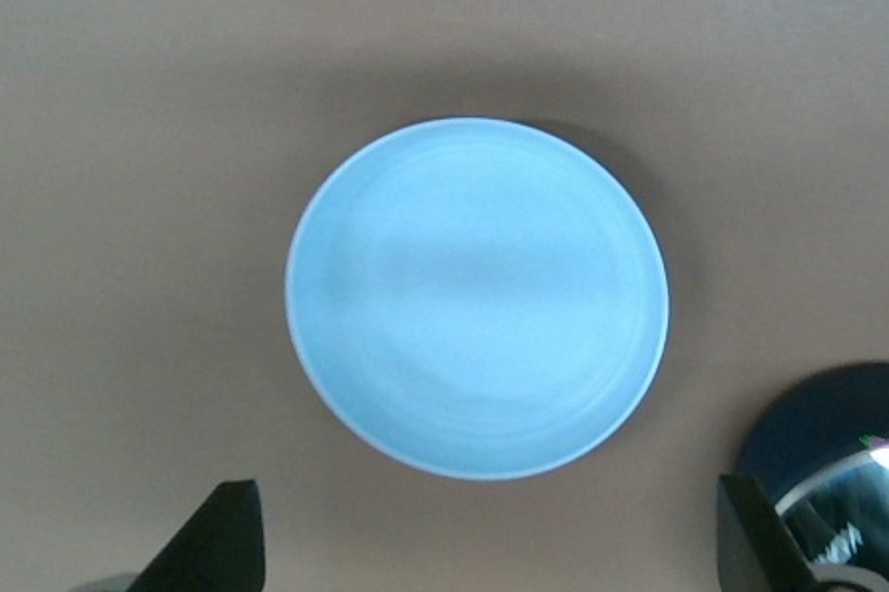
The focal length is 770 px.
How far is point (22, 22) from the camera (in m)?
0.419
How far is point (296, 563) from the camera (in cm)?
47.5
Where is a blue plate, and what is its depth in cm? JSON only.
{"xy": [481, 296], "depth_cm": 41.8}
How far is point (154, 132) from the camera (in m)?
0.424
